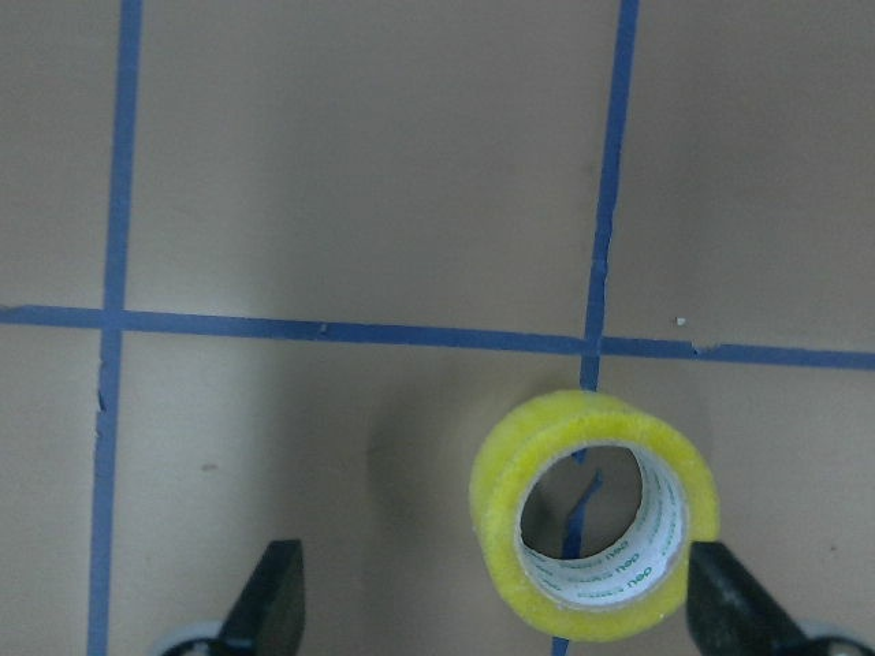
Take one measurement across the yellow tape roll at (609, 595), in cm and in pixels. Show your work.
True size ~ 10.5 cm
Edges: (530, 624), (641, 411)
Size in pixels = sqrt((641 - 530)**2 + (624 - 411)**2) = 240 px
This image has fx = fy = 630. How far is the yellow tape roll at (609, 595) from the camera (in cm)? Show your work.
Depth = focal length * true size / size in pixels = 630 * 10.5 / 240 = 27.6 cm
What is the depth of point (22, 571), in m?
0.305
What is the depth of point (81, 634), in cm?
31.1
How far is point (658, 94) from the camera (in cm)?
31.1
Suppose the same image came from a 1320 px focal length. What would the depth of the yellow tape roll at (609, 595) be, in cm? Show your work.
Depth = focal length * true size / size in pixels = 1320 * 10.5 / 240 = 57.8 cm
